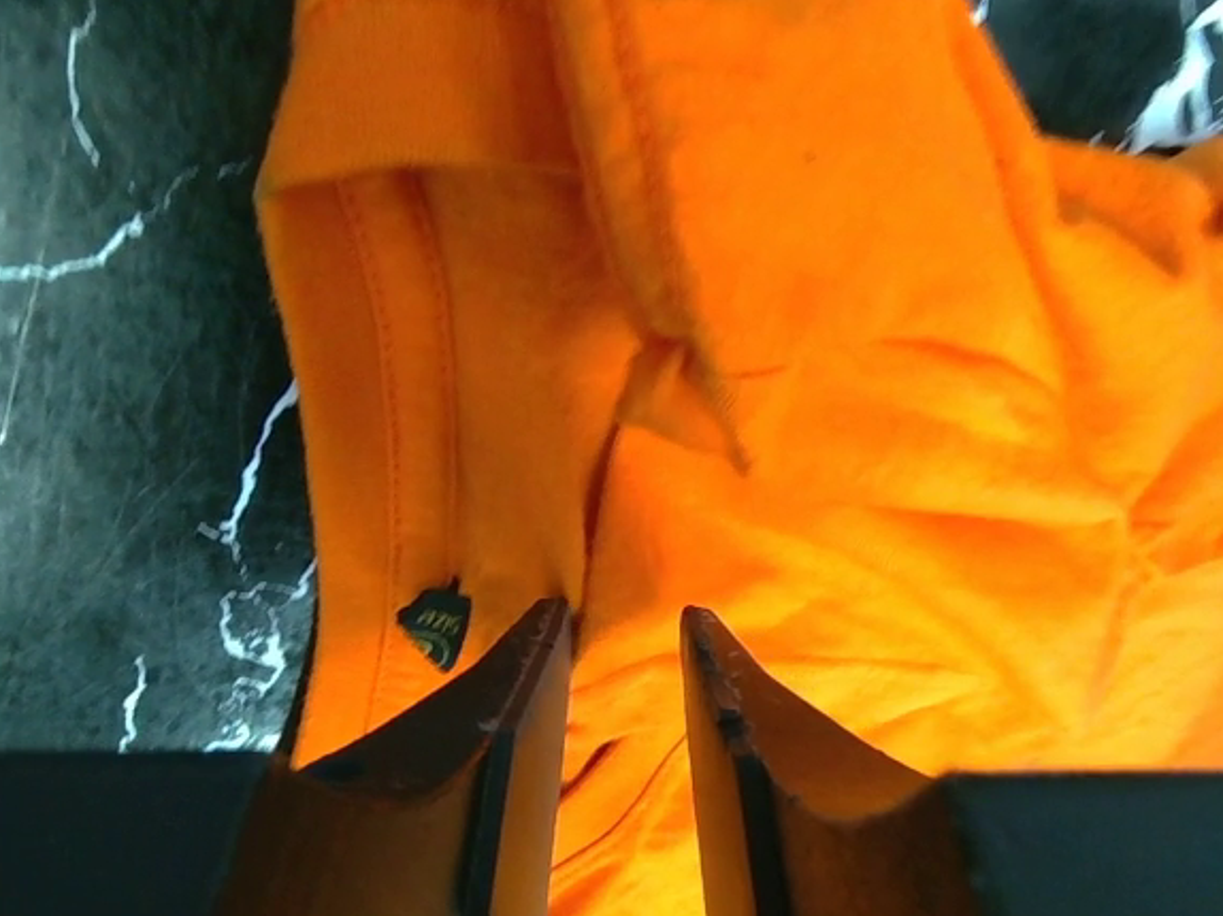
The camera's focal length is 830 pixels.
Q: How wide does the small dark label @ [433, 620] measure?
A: 1.2 centimeters
